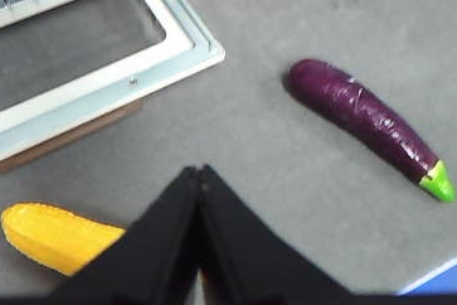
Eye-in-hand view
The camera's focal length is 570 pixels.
Q: how far are the fingertips from the yellow corn cob @ column 62, row 236? Approximately 0.324 m
